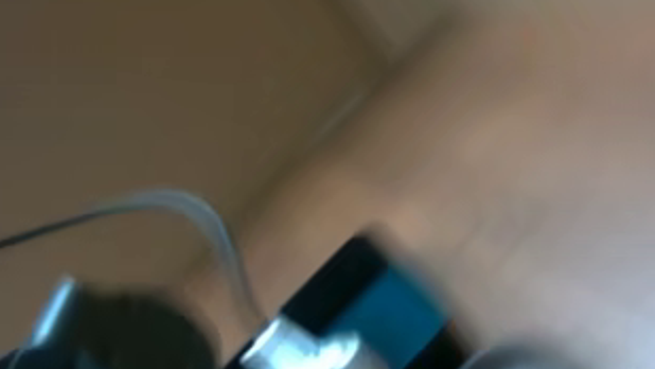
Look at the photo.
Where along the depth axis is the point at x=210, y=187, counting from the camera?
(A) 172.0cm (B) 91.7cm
B
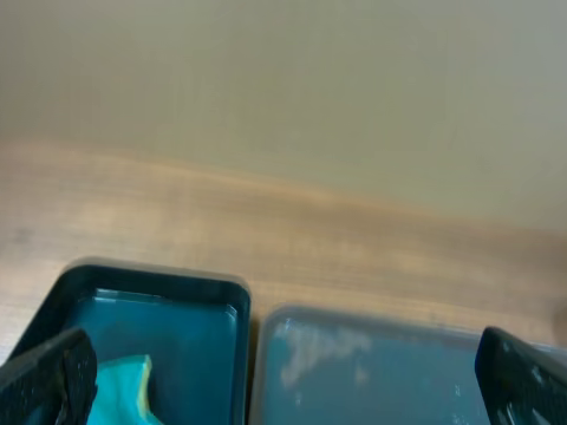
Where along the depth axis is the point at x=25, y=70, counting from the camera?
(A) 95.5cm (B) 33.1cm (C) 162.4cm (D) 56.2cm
D
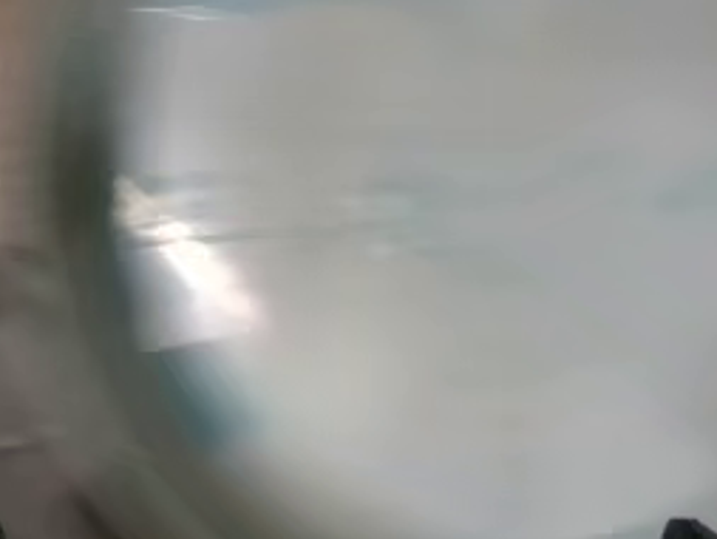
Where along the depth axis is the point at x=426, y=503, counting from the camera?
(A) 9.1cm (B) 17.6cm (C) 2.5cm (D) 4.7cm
B
